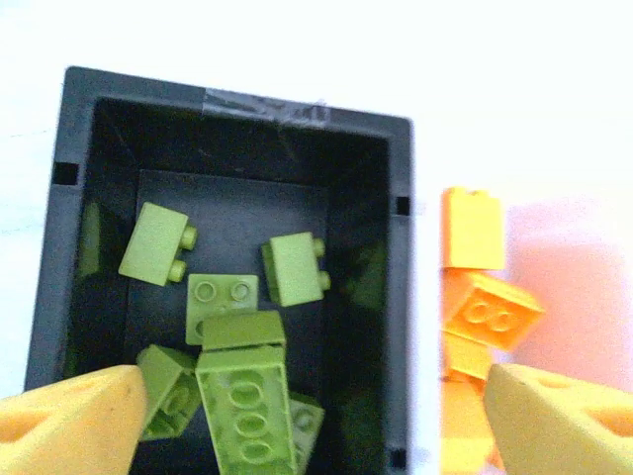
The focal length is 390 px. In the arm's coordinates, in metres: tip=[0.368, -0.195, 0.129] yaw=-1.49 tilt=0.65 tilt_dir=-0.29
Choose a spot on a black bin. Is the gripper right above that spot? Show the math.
Black bin: at (258, 168)
Spot straight below the gripper: (275, 355)
Gap right in the picture: about -0.002 m
Gap up in the picture: about 0.081 m
Picture right, in the arm's axes = (cos(yaw), sin(yaw)) = (cos(-1.49), sin(-1.49)) = (0.081, -0.997)
Picture up, in the arm's axes = (-sin(yaw), cos(yaw)) = (0.997, 0.081)
Move = gap right * picture right + gap up * picture up = -0.002 * (0.081, -0.997) + 0.081 * (0.997, 0.081) = (0.081, 0.009) m
Goal = tip + move = (0.368, -0.195) + (0.081, 0.009) = (0.449, -0.186) m
Length of the move = sqrt(0.081^2 + 0.009^2) = 0.081 m
Lined up (within 0.02 m)? 0.081 >= 0.02, so no
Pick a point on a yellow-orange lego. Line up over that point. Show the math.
Yellow-orange lego: at (487, 311)
Spot straight below the gripper: (275, 355)
Gap right in the picture: about 0.117 m
Gap up in the picture: about 0.013 m
Picture right, in the arm's axes = (cos(yaw), sin(yaw)) = (cos(-1.49), sin(-1.49)) = (0.081, -0.997)
Picture up, in the arm's axes = (-sin(yaw), cos(yaw)) = (0.997, 0.081)
Move = gap right * picture right + gap up * picture up = 0.117 * (0.081, -0.997) + 0.013 * (0.997, 0.081) = (0.022, -0.116) m
Goal = tip + move = (0.368, -0.195) + (0.022, -0.116) = (0.390, -0.311) m
Length of the move = sqrt(0.022^2 + (-0.116)^2) = 0.118 m
Already lined up (within 0.02 m)? 0.118 >= 0.02, so no
